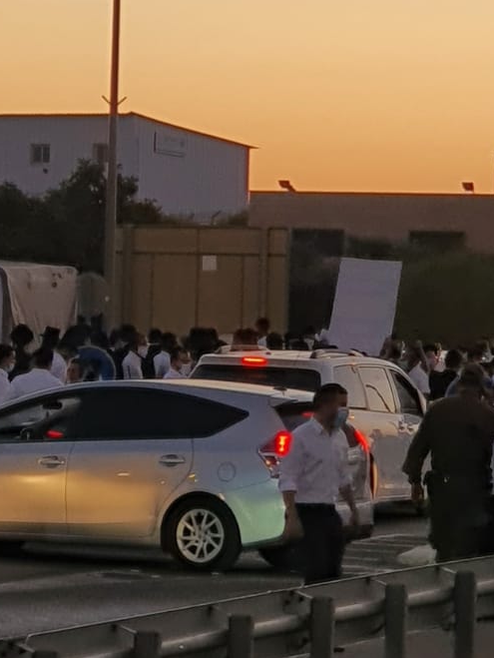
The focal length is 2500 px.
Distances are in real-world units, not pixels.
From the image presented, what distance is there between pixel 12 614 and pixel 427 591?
229 inches

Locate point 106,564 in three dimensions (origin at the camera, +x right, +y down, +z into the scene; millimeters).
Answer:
(-1221, 2043, 21698)

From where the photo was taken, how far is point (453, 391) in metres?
17.4

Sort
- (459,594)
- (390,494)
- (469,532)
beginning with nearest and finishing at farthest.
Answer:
(459,594), (469,532), (390,494)

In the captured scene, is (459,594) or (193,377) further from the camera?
(193,377)

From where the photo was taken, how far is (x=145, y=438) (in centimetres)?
2125

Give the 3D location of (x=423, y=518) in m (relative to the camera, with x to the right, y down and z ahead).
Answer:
(2.05, 2.20, 29.01)

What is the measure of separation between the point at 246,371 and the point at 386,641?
43.6 feet

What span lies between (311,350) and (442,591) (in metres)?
15.4

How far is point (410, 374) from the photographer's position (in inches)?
1391

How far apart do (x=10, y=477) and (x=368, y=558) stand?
137 inches

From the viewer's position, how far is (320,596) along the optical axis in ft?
35.0

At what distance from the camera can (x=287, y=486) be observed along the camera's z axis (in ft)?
51.1

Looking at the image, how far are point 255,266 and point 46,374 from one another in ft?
74.9

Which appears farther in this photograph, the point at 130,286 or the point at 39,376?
the point at 130,286

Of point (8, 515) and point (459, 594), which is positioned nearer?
point (459, 594)

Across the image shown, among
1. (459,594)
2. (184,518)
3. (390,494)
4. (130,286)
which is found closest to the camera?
(459,594)

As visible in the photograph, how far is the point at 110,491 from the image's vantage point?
21.2 meters

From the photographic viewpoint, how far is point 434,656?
12.1m

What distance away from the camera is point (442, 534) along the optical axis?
54.6 ft

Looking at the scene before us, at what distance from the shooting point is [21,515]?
70.3 feet

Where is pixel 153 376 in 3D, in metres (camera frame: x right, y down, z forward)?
(-1.19, 0.61, 31.73)

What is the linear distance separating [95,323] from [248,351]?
13.5 meters
